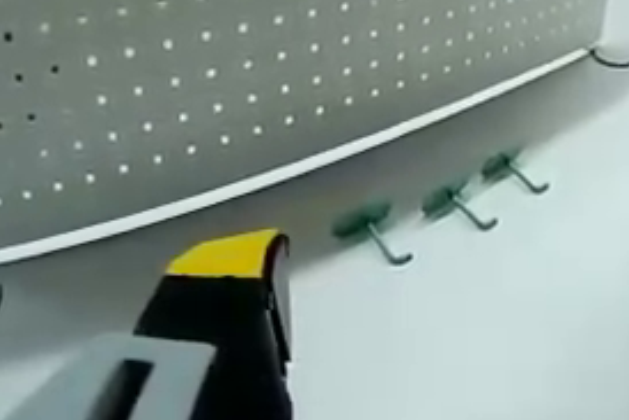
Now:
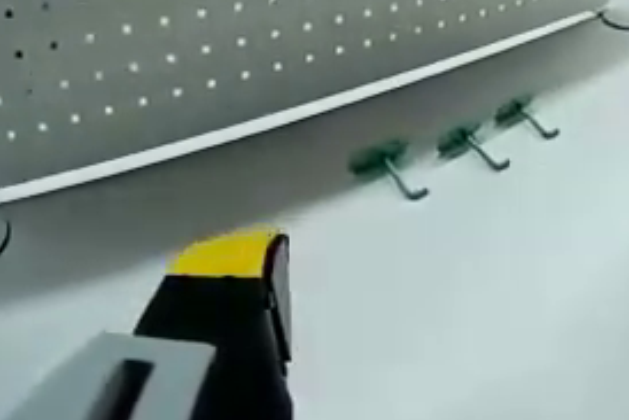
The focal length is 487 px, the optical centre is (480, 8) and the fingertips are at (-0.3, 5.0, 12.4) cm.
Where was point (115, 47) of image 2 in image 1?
[94, 116]
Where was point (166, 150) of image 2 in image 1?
[151, 214]
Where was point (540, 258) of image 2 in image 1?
[529, 318]
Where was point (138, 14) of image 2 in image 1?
[116, 84]
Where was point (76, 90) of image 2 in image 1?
[57, 159]
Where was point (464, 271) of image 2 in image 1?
[452, 336]
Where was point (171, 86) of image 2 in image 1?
[151, 153]
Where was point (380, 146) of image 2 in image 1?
[363, 209]
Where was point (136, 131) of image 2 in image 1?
[120, 197]
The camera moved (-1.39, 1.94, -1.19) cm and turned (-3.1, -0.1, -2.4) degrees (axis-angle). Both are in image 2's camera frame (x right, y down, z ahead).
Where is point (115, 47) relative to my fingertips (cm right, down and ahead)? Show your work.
In image 1: (94, 116)
Lens distortion: too large to triangulate
Estimated depth ~ 23.4 cm
Right of the camera ~ -22.2 cm
Down from the camera ~ 2.3 cm
Offset = (right, down, depth) - fingertips = (-22.2, 2.3, 23.4) - (-0.3, 5.0, 12.4) = (-21.9, -2.7, 11.0) cm
If I closed now, would that point be between the fingertips? no
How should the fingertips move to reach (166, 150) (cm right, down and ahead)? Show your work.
In image 1: (151, 214)
Lens distortion: too large to triangulate
Estimated depth ~ 27.6 cm
Right of the camera ~ -21.9 cm
Down from the camera ~ 9.9 cm
Offset = (right, down, depth) - fingertips = (-21.9, 9.9, 27.6) - (-0.3, 5.0, 12.4) = (-21.6, 4.9, 15.2) cm
If I closed now, would that point be between the fingertips? no
